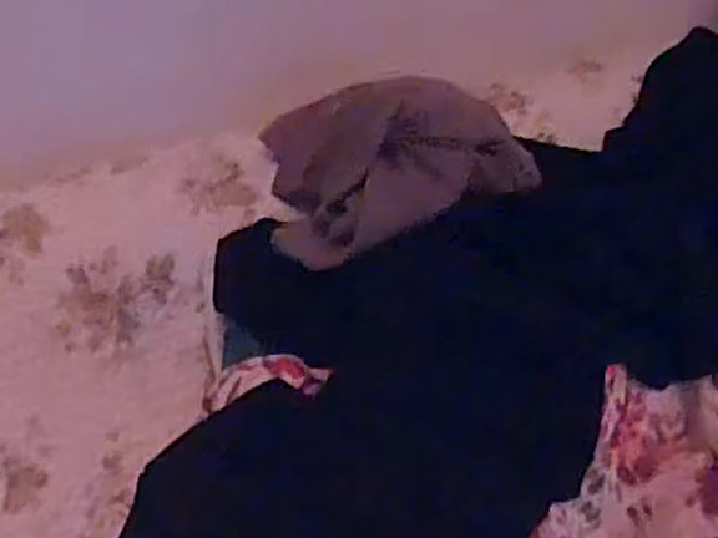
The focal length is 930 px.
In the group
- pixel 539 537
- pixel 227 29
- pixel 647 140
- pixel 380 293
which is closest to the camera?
pixel 539 537

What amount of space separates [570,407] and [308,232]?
0.775 ft

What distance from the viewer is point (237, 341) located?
74.1 cm

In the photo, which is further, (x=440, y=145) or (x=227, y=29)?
(x=227, y=29)

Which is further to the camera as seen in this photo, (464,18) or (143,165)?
(464,18)

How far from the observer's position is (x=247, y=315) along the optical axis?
29.26 inches

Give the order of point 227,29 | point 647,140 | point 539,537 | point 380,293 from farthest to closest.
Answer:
1. point 227,29
2. point 647,140
3. point 380,293
4. point 539,537

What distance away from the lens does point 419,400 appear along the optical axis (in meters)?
0.713

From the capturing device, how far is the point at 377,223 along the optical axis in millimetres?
695

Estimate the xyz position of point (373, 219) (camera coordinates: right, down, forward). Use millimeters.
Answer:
(11, -37, 694)

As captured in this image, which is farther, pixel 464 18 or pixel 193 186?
pixel 464 18

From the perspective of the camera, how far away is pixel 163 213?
2.502ft

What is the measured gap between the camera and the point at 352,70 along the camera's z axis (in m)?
1.078

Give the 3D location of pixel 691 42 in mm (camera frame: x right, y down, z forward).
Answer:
(339, -231, 959)

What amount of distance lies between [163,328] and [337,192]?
18.8 centimetres

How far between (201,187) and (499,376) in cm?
29.2

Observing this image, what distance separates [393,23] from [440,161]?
0.419m

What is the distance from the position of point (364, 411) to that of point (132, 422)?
0.649 feet

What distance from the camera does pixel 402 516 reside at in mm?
681

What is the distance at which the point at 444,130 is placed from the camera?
710mm

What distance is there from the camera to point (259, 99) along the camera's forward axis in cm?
106.2

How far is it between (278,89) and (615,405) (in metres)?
0.554

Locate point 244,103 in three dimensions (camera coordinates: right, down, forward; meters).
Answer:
(-0.129, -0.187, 1.057)
